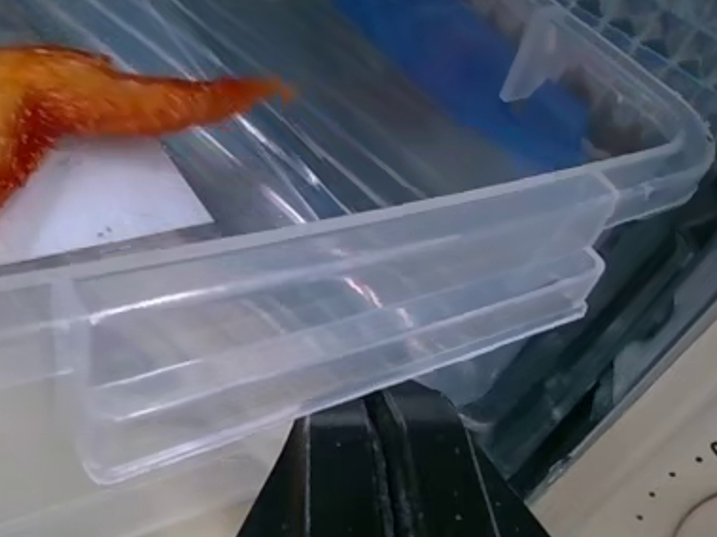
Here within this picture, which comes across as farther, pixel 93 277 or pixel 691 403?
pixel 691 403

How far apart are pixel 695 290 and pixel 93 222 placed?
0.370 ft

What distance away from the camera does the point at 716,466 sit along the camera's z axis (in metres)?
0.12

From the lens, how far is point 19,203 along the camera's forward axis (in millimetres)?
147

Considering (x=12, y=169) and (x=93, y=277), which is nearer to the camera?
(x=93, y=277)

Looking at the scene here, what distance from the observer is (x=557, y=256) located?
115mm

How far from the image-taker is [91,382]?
74mm

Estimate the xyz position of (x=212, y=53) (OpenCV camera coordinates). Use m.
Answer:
(-0.044, -0.064, 0.228)

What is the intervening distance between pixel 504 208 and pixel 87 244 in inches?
3.48

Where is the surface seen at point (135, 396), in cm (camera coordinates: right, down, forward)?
(-2.4, 1.3, 7.7)

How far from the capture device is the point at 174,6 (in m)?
0.24

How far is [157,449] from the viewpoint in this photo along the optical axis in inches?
3.23

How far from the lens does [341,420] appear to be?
79 mm

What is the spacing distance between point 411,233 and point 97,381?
38 millimetres

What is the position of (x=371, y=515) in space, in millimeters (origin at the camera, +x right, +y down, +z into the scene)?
(1, 22, 64)

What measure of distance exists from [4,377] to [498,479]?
48 mm

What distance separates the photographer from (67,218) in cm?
14.8

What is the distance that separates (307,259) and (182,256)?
0.54 inches

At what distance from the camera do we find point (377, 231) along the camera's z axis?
0.08m
